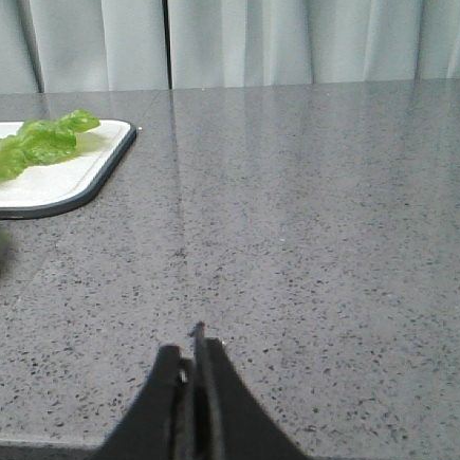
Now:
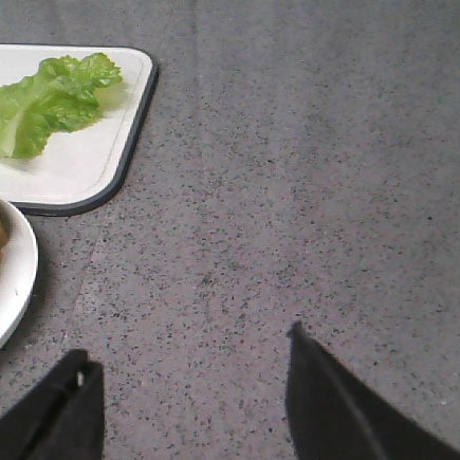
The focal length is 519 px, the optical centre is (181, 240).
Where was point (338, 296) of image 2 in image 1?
[319, 258]
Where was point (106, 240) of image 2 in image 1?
[73, 232]
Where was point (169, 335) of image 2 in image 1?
[136, 294]
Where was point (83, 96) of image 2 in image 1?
[61, 132]
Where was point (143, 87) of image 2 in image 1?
[120, 138]
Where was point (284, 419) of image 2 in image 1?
[267, 351]
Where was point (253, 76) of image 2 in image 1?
[225, 133]
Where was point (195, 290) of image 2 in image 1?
[166, 261]
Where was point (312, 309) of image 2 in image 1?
[292, 268]
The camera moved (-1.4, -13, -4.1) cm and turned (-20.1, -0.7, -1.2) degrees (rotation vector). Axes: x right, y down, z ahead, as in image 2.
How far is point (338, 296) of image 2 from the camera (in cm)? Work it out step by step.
Same point in image 1: (319, 258)
Lens distortion: small
Without the rotation = (319, 258) rotated by (20.1, 0.7, 1.2) degrees = (335, 73)
Shift in y = 73 - 296 = -223 px
Pixels from centre = 73 - 240 = -167 px
Depth = (focal length × move down - pixels from centre × move ahead) / shift = (519 × (-13) - (-167) × (-4.1)) / (-223) = (-6747 - 684.7) / (-223) = -7431.7 / (-223) = 33.3 cm
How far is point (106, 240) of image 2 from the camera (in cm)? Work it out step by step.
Same point in image 1: (73, 232)
Lens distortion: small
Without the rotation = (73, 232) rotated by (20.1, 0.7, 1.2) degrees = (74, 39)
Shift in y = 39 - 240 = -201 px
Pixels from centre = 39 - 240 = -201 px
Depth = (focal length × move down - pixels from centre × move ahead) / shift = (519 × (-13) - (-201) × (-4.1)) / (-201) = (-6747 - 824.1) / (-201) = -7571.1 / (-201) = 37.7 cm
